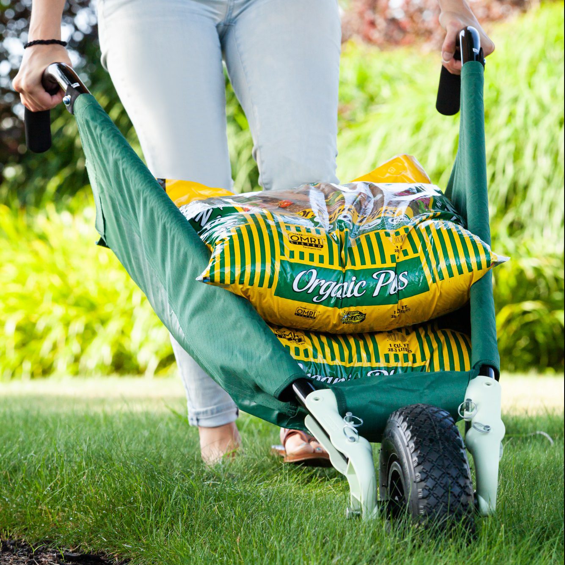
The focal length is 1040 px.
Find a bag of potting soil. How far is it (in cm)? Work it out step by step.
Position in the image: (340, 249)
Endpoints: (202, 238), (501, 260)
Span in the image = √((501 - 202)² + (260 - 238)²) = 300 px
Real span ≈ 38.7 cm
Depth = focal length · real span / span in the image = 1040 · 38.7 / 300 = 134.2 cm
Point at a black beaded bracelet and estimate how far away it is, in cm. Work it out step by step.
Position in the image: (45, 42)
Endpoints: (23, 43), (66, 42)
Span in the image = √((66 - 23)² + (43 - 42)²) = 43 px
Real span ≈ 6.6 cm
Depth = focal length · real span / span in the image = 1040 · 6.6 / 43 = 159.6 cm
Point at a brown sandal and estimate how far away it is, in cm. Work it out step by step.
Position in the image: (301, 458)
Endpoints: (273, 445), (331, 464)
Span in the image = √((331 - 273)² + (464 - 445)²) = 61 px
Real span ≈ 9.7 cm
Depth = focal length · real span / span in the image = 1040 · 9.7 / 61 = 165.4 cm
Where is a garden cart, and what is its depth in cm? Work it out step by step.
Position in the image: (263, 356)
Endpoints: (29, 112), (497, 468)
Span in the image = √((497 - 29)² + (468 - 112)²) = 588 px
Real span ≈ 72.0 cm
Depth = focal length · real span / span in the image = 1040 · 72.0 / 588 = 127.3 cm
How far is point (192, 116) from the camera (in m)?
1.64
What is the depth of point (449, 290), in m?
1.33
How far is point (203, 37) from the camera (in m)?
1.64
